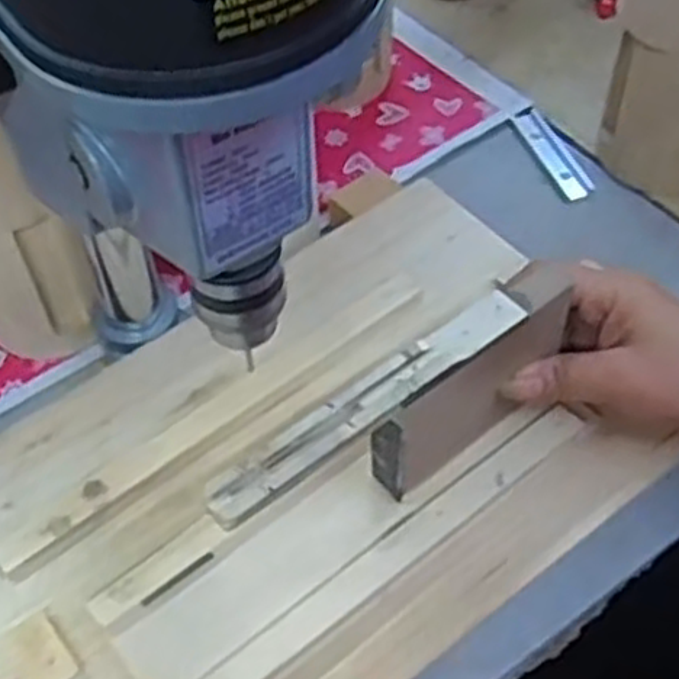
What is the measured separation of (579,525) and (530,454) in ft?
0.124

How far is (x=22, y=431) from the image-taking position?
1.528ft

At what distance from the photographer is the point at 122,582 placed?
0.407 meters

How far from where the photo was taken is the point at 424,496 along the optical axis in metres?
0.432

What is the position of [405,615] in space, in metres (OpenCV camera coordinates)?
(0.026, 0.113, 0.403)

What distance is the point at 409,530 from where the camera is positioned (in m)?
0.416

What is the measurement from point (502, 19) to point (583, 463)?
383 mm

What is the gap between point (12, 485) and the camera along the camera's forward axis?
0.448 meters

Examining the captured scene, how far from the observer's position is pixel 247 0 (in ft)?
0.649

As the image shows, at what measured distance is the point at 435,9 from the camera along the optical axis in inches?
27.92

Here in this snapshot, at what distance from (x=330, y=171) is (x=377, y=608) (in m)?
0.304

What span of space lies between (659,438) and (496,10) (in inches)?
14.94

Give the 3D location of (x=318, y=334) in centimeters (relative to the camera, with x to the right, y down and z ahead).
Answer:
(-1.1, -0.3, 49.6)

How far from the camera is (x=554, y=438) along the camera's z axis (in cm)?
44.4

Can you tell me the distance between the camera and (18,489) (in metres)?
0.446

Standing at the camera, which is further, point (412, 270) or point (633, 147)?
point (633, 147)

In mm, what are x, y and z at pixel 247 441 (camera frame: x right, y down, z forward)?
(-44, 48, 458)

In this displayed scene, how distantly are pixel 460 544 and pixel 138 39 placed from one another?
0.279m

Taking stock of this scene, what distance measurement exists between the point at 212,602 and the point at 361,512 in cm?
7.6
